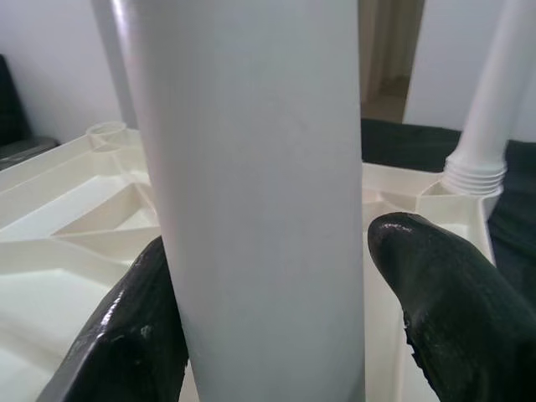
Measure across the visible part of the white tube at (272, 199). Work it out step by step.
True span ≈ 4.1 cm
Edges: (156, 203), (360, 197)
Span in the image = √((360 - 156)² + (203 - 197)²) = 204 px
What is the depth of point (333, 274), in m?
0.066
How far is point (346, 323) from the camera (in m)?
0.071
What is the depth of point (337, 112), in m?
0.061
